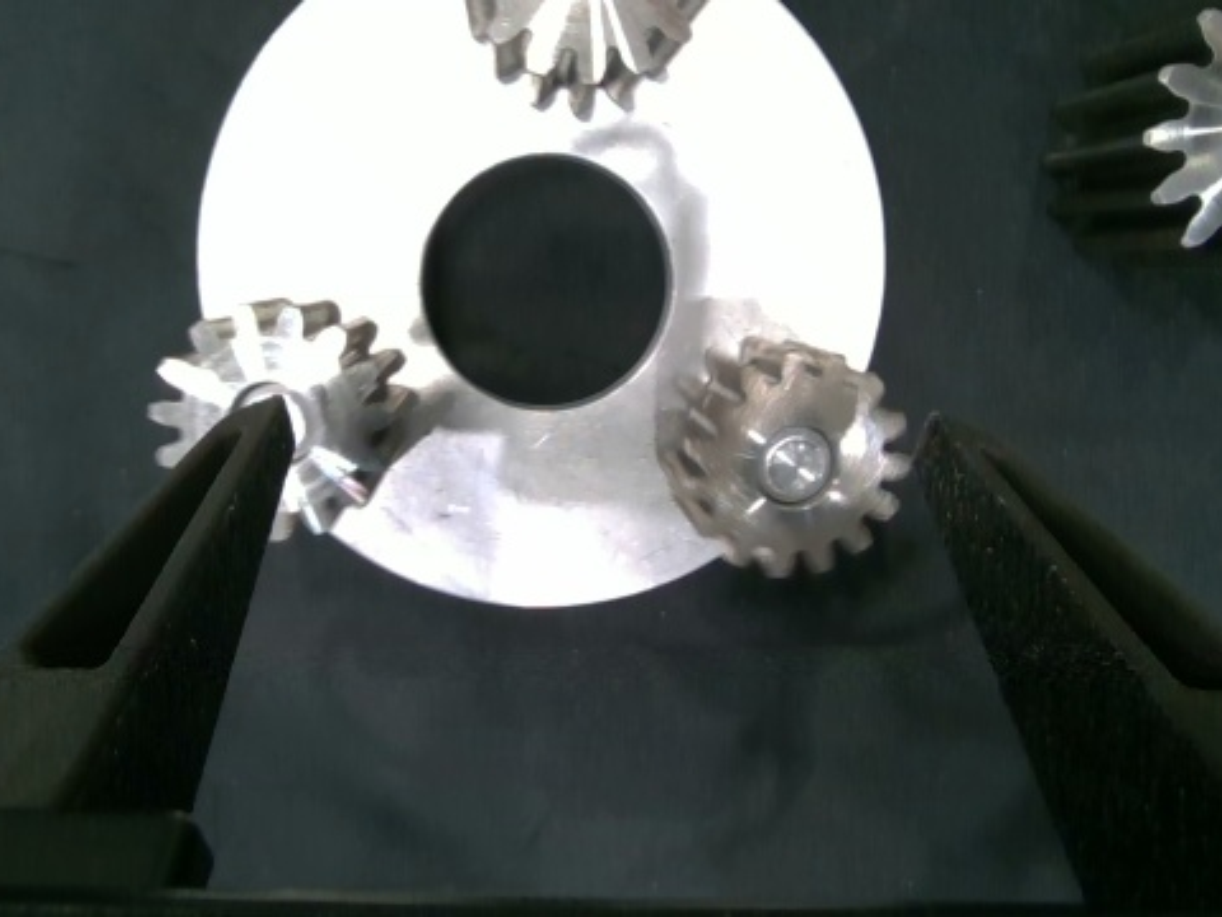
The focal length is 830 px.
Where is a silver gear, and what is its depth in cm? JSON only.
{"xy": [278, 347], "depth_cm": 13.1}
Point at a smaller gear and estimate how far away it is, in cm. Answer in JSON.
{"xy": [591, 47], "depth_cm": 13.8}
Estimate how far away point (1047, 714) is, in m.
0.093
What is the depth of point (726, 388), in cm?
15.2
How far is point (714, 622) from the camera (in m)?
0.195
